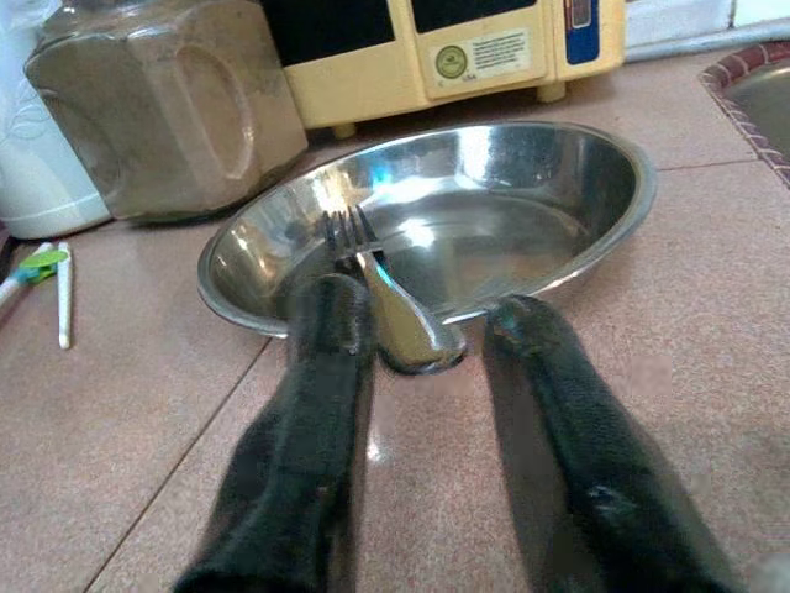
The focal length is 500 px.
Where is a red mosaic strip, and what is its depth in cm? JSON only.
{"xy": [731, 68], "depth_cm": 33.0}
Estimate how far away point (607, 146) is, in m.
0.184
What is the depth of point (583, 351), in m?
0.079
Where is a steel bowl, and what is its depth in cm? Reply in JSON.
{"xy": [486, 213], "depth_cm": 22.0}
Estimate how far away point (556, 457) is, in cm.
6.1
